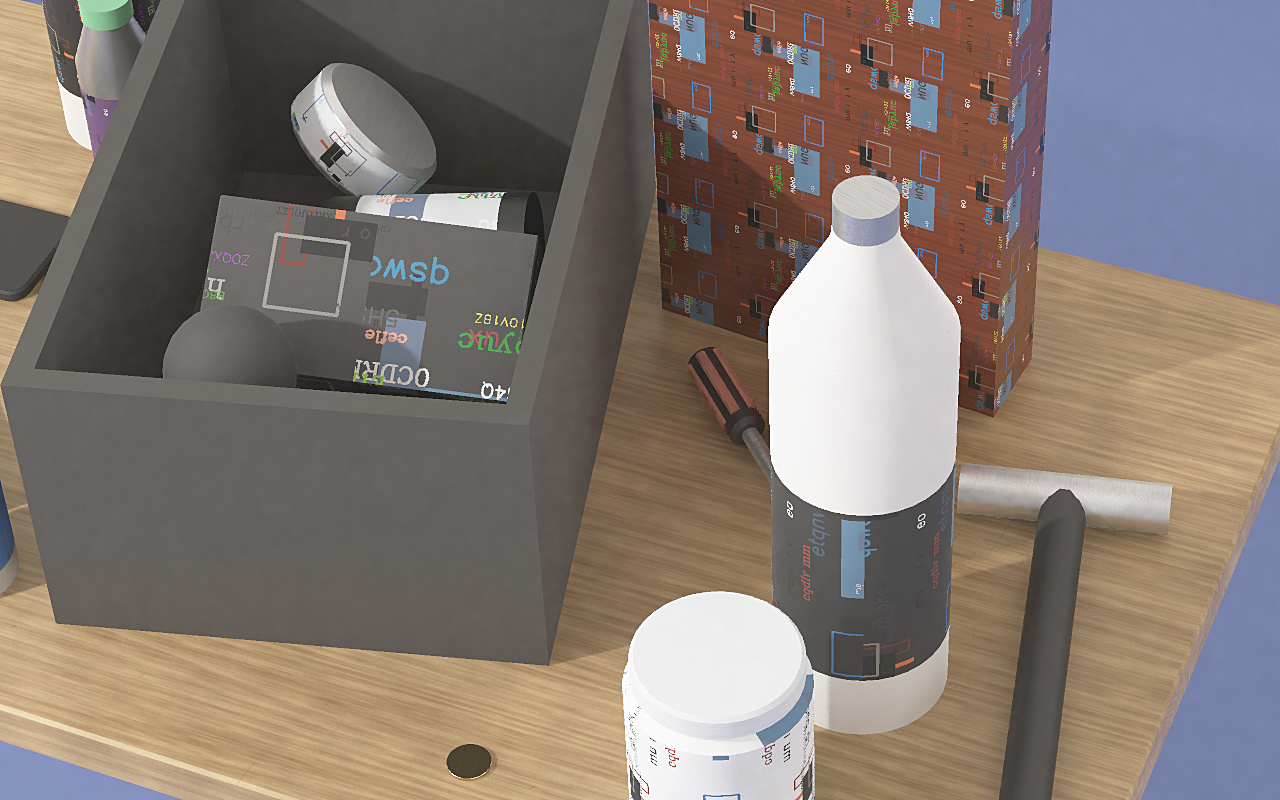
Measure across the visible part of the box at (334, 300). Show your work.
True span ~ 16.6 cm
Opposite edges: (205, 284), (525, 325)
Apparent span = sqrt((525 - 205)**2 + (325 - 284)**2) = 323 px
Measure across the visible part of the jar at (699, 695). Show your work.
True span ~ 8.8 cm
Opposite edges: (623, 695), (813, 695)
Apparent span = 813 - 623 = 190 px
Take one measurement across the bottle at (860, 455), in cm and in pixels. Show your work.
True span ~ 8.6 cm
Opposite edges: (770, 455), (955, 455)
Apparent span = 955 - 770 = 185 px
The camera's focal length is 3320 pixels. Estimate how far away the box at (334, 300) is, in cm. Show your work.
Distance from the camera = focal length * true span / apparent span = 3320 * 16.6 / 323 = 170.6 cm
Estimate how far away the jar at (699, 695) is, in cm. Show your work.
Distance from the camera = focal length * true span / apparent span = 3320 * 8.8 / 190 = 153.8 cm
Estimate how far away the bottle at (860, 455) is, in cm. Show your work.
Distance from the camera = focal length * true span / apparent span = 3320 * 8.6 / 185 = 154.3 cm
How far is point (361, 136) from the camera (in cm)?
183.4
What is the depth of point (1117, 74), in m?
3.376
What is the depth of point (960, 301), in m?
1.765
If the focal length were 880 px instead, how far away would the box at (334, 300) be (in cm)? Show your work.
Distance from the camera = focal length * true span / apparent span = 880 * 16.6 / 323 = 45.2 cm
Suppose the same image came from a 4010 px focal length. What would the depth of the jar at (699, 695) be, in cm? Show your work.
Distance from the camera = focal length * true span / apparent span = 4010 * 8.8 / 190 = 185.7 cm
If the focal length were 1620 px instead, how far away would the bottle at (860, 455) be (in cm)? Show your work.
Distance from the camera = focal length * true span / apparent span = 1620 * 8.6 / 185 = 75.3 cm
